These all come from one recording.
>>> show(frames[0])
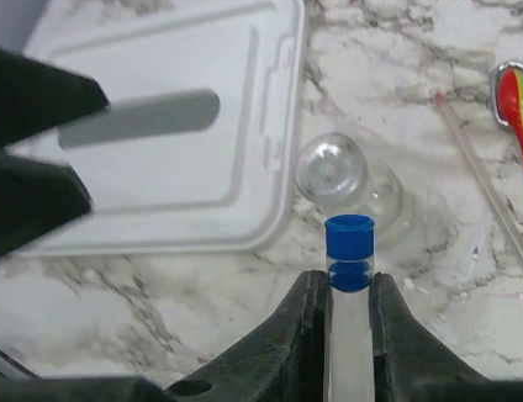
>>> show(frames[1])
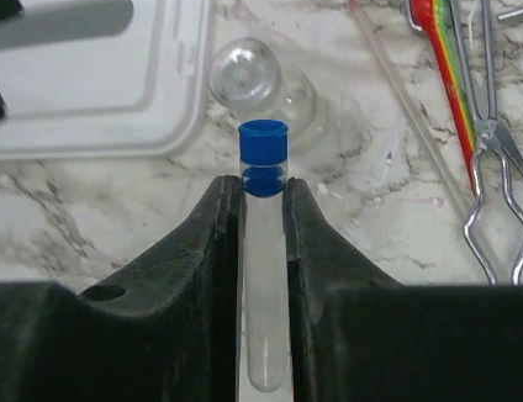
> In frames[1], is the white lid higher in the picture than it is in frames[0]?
Yes.
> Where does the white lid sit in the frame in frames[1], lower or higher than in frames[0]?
Higher.
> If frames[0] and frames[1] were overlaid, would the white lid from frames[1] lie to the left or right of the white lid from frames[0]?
Left.
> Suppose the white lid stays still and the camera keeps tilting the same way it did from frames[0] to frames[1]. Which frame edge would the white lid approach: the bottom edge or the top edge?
The top edge.
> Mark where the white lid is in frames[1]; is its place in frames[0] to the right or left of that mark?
Right.
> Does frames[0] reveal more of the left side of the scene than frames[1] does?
Yes.
